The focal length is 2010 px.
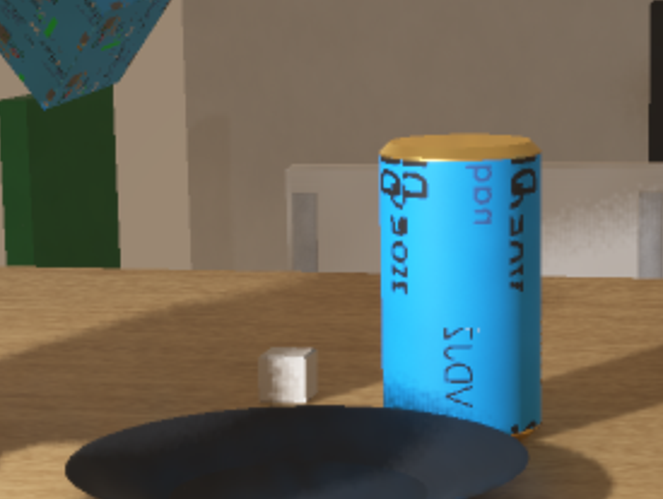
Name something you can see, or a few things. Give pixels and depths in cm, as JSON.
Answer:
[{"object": "can", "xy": [464, 278], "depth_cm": 79.8}, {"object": "block", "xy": [288, 374], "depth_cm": 89.7}]

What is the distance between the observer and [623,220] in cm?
218.3

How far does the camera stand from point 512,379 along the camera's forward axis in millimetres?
810

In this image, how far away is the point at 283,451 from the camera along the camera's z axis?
2.578 feet

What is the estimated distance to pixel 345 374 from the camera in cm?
95.8

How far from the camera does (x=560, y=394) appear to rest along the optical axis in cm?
90.7

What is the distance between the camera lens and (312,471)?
76.6cm

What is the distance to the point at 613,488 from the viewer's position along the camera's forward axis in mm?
747
